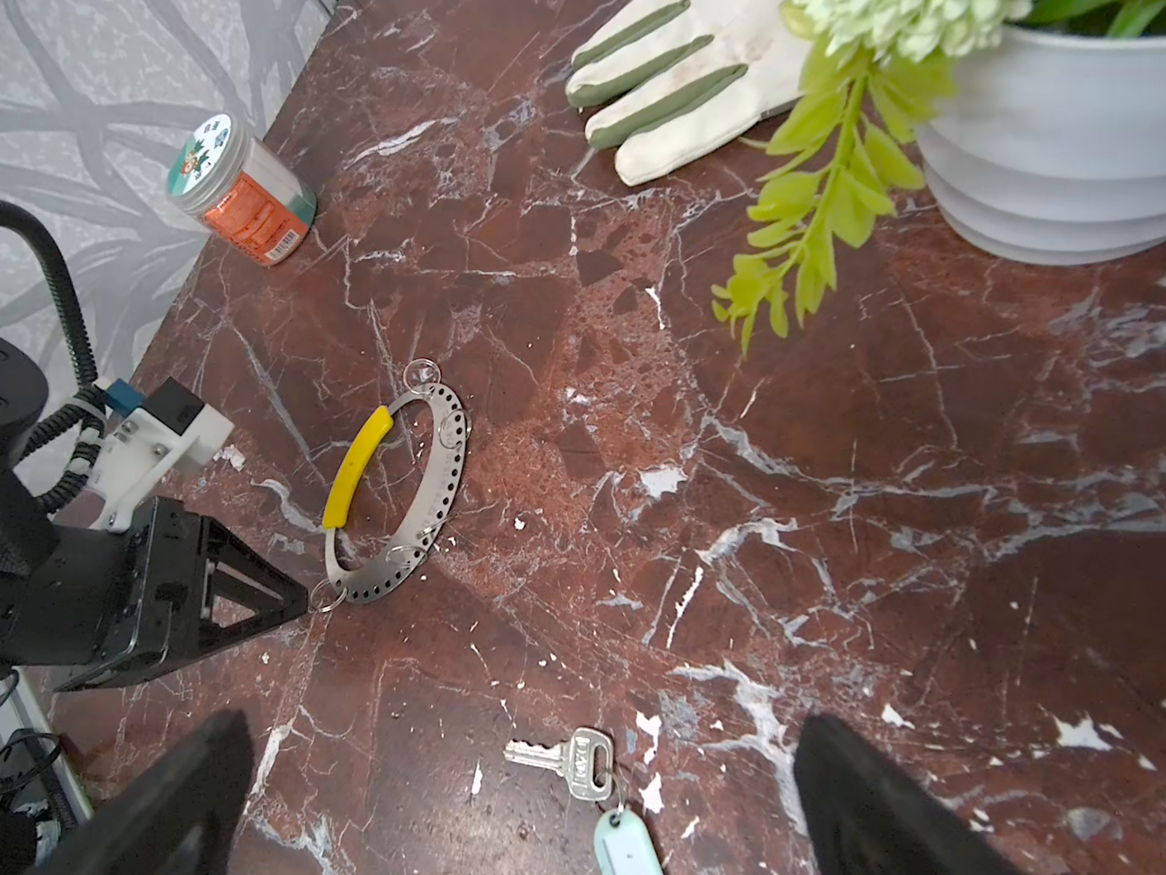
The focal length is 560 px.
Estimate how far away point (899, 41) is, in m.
0.135
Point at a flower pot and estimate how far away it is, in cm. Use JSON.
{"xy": [1088, 144], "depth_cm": 15.6}
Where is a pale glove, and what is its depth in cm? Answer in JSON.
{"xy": [703, 55], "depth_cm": 32.5}
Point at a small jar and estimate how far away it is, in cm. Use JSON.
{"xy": [230, 182], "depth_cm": 43.9}
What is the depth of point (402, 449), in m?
0.356
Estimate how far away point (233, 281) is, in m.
0.535
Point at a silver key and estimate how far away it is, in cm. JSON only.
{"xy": [582, 760], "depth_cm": 24.2}
